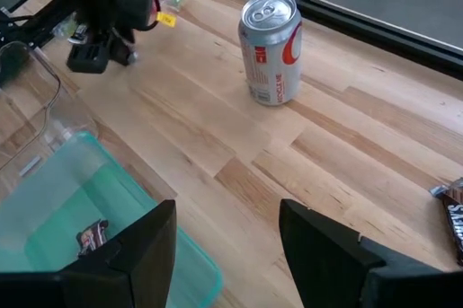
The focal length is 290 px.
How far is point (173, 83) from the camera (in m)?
0.45
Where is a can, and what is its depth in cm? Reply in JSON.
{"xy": [271, 22], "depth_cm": 28.3}
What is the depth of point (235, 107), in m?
0.40
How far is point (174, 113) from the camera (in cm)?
42.4
